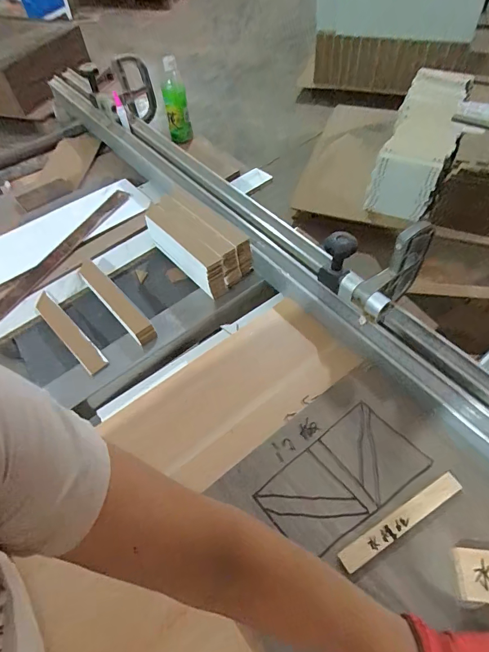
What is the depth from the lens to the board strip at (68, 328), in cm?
71.8
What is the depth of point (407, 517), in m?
0.469
